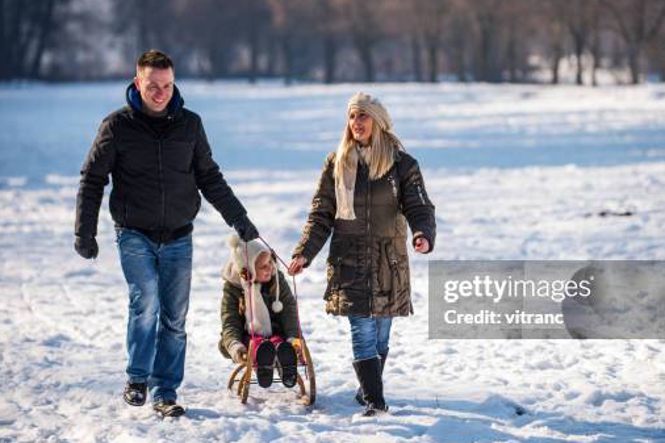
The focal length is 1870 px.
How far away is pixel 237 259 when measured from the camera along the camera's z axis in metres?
11.4

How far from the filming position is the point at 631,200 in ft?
88.4

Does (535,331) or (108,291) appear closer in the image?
(535,331)

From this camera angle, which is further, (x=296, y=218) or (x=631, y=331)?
(x=296, y=218)

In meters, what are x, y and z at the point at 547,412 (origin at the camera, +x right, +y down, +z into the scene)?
(1.25, 1.11, 10.84)

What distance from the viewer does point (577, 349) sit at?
541 inches

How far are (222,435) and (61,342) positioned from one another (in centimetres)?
492

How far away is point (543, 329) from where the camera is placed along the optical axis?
1494 centimetres

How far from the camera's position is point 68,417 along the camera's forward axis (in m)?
11.1

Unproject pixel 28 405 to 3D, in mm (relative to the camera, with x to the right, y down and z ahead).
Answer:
(-1891, 1143, 11626)

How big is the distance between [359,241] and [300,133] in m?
45.8

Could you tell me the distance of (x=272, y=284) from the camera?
11.5 m

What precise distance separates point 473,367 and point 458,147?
3239 cm

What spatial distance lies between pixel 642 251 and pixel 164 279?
10143mm

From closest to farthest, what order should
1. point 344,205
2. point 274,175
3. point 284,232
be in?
1. point 344,205
2. point 284,232
3. point 274,175

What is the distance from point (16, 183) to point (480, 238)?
614 inches

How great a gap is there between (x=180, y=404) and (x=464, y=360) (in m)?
2.67

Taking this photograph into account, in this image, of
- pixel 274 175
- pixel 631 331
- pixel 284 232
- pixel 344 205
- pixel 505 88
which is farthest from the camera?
pixel 505 88

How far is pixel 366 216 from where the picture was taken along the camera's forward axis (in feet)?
34.4

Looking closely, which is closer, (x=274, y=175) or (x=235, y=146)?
(x=274, y=175)

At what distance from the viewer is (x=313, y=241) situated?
1079 cm

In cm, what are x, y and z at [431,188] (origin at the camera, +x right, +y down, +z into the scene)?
(170, -56, 3201)

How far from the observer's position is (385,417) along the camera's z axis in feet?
35.1
